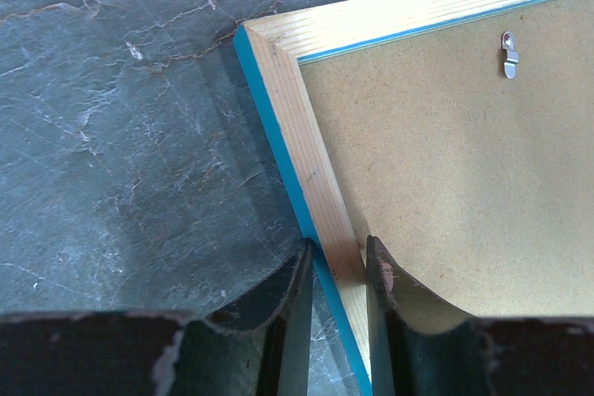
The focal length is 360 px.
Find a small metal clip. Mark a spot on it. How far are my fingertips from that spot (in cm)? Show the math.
Where the fingertips would meet: pixel (339, 246), depth ≈ 14.9 cm
Small metal clip: pixel (508, 37), depth ≈ 17.8 cm
Forward = object depth − fingertip depth = 17.8 − 14.9 = 2.9 cm
Right of the fingertips ≈ 8.4 cm
Down from the fingertips ≈ -10.0 cm
Straight-line distance = √(forward² + right² + down²) = √(2.9² + 8.4² + (-10.0)²) = 13.4 cm
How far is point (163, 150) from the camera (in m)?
0.13
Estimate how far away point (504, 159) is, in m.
0.18
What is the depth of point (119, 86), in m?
0.12
